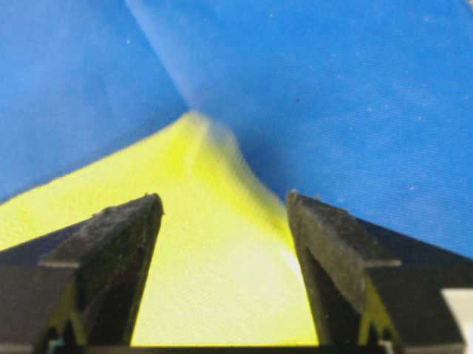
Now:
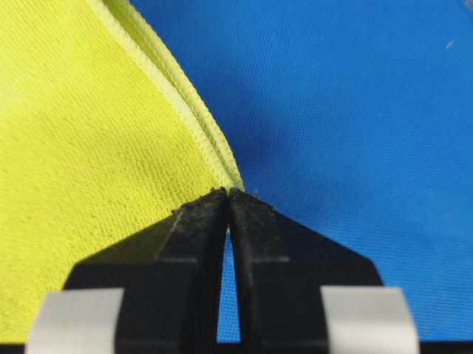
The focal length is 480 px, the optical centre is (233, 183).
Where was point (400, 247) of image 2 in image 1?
out of view
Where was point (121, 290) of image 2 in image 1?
on the gripper
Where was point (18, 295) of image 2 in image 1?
out of view
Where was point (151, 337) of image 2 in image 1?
on the gripper
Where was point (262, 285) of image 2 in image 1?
on the gripper
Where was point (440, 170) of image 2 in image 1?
out of view
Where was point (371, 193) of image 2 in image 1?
out of view
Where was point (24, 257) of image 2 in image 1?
out of view
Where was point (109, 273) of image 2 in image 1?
on the gripper
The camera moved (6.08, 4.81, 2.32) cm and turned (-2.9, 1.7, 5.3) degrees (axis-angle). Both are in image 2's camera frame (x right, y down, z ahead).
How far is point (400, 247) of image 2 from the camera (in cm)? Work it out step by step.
Match in image 1: out of view, so can't triangulate
Depth: about 20.9 cm
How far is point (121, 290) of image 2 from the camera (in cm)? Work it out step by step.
Match in image 1: it moves with the camera, so can't triangulate
Depth: about 7.9 cm
